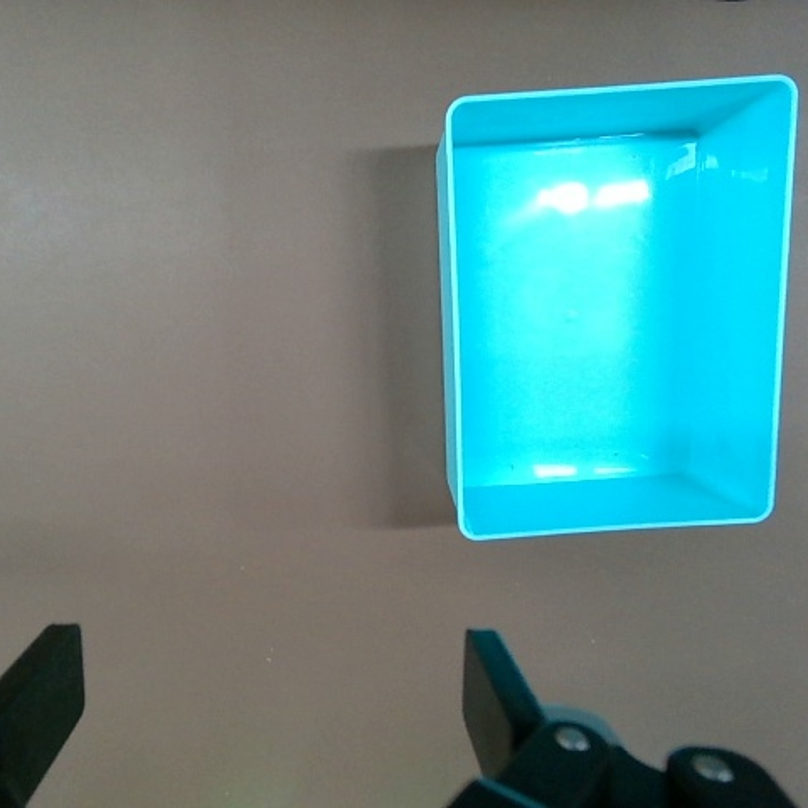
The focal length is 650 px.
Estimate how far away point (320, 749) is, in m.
0.648
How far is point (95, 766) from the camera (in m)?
0.652
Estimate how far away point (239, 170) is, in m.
0.551
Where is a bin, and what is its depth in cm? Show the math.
Location: (453, 322)
Endpoints: (615, 87), (630, 529)
Apparent size = √((630 − 615)² + (529 − 87)²) = 442 px
Actual size ≈ 32.8 cm
Distance from the camera = focal length × actual size / apparent size = 650 × 32.8 / 442 = 48.2 cm
